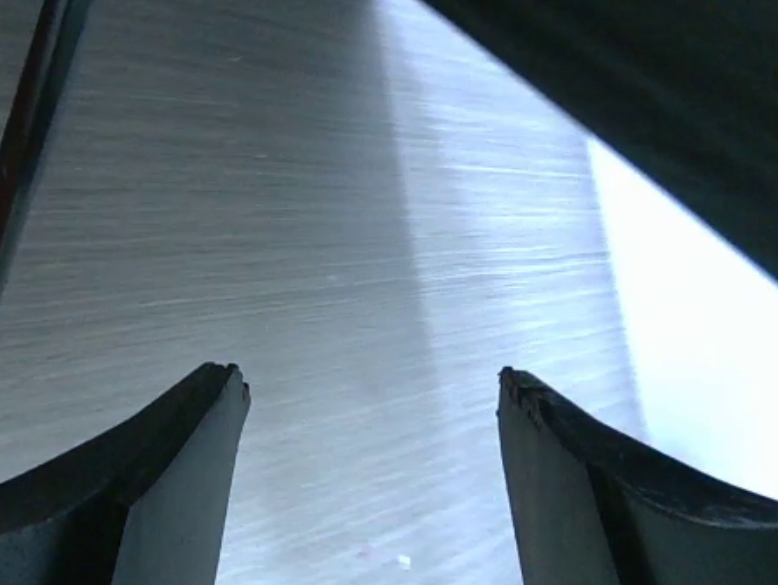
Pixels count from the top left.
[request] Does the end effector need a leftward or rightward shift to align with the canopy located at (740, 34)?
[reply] Right.
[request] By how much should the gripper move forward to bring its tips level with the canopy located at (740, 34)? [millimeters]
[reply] 235 millimeters.
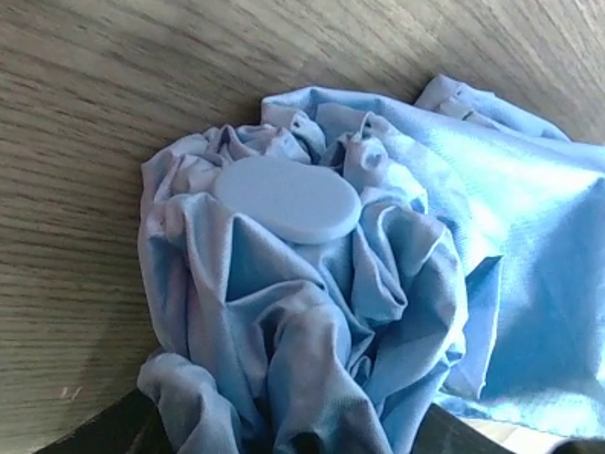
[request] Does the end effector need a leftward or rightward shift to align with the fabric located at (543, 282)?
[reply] Right.
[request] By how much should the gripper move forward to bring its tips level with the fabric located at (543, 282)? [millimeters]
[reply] 9 millimeters.
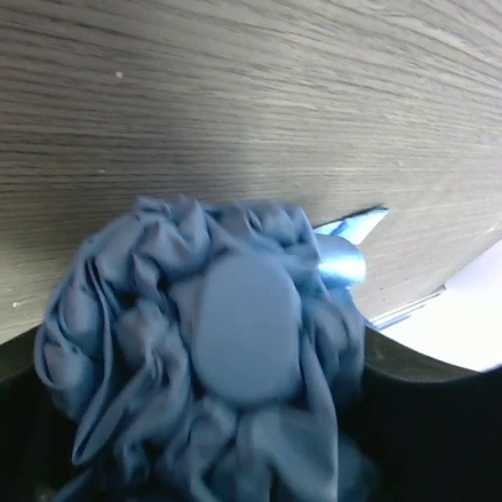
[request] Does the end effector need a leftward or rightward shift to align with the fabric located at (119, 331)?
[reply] Left.
